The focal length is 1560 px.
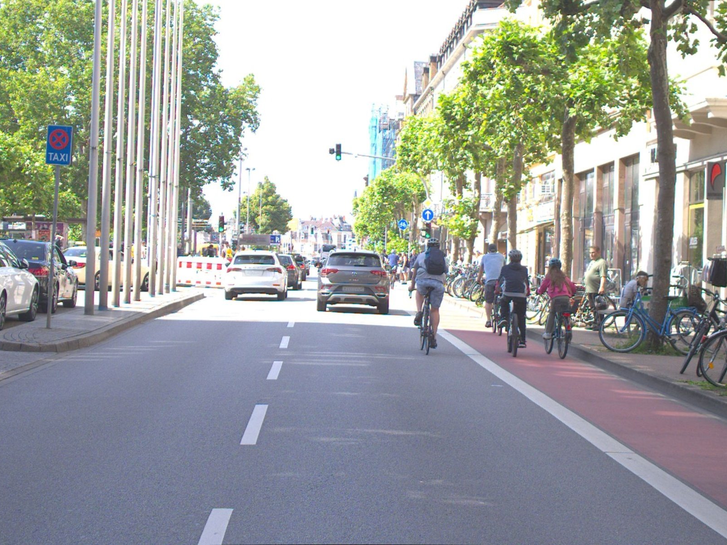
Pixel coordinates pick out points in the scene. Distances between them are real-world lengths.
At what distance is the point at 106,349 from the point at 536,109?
14.8 m

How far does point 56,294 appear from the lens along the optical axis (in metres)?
30.3

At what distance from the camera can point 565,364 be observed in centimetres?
2349

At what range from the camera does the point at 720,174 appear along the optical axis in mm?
37216

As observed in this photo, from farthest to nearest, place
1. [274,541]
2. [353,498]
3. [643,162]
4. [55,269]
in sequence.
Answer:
[643,162] > [55,269] > [353,498] > [274,541]

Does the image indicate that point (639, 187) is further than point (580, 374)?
Yes

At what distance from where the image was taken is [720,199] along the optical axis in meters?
37.1

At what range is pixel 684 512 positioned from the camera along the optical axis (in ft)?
31.8

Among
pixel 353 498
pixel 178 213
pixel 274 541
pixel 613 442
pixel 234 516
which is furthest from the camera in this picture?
pixel 178 213

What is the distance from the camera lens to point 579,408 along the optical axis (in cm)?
1625

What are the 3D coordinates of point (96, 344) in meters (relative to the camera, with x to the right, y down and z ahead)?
(-4.04, 1.07, 23.49)

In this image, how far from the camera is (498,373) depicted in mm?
20837

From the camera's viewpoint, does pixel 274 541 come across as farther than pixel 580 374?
No

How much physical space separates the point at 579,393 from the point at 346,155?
5884 cm

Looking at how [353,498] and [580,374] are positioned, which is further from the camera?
[580,374]

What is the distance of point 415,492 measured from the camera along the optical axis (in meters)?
10.1

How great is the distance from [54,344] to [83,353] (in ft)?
1.91

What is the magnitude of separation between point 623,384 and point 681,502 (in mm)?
10024

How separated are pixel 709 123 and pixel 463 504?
28934 mm

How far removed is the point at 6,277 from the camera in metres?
24.9

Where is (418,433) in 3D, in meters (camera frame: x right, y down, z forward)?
(0.47, 1.36, 13.23)

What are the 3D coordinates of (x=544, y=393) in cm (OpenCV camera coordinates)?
(208, 138, 1794)

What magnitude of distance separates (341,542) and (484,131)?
110 ft
